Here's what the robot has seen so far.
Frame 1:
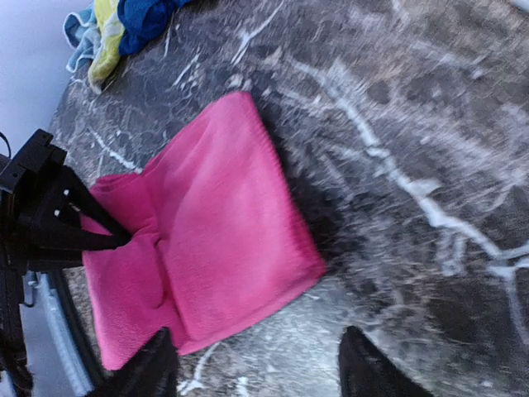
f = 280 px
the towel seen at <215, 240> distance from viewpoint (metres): 0.167
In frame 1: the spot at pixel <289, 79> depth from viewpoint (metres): 0.179
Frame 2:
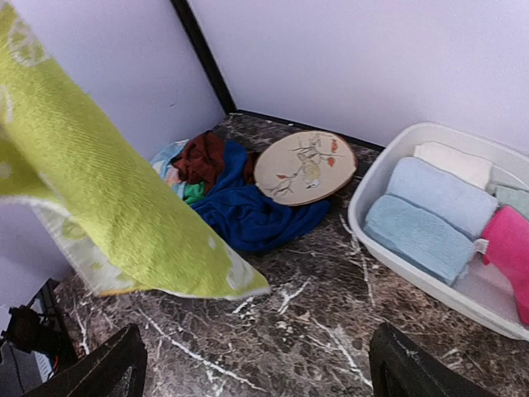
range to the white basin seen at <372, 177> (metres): 0.397
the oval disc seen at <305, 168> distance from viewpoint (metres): 0.545
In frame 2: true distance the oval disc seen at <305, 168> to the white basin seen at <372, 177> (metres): 0.169
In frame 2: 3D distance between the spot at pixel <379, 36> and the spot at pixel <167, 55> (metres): 0.526
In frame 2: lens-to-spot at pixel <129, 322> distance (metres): 0.452
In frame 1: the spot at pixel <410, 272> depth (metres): 0.123
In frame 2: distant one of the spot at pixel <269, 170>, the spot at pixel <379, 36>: spot at pixel <269, 170>
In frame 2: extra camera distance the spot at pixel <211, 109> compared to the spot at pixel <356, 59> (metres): 0.378
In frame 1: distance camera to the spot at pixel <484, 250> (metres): 0.104
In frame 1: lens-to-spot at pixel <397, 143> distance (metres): 0.136
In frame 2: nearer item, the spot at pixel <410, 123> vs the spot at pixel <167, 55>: spot at pixel <410, 123>
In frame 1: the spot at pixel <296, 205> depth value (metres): 0.163
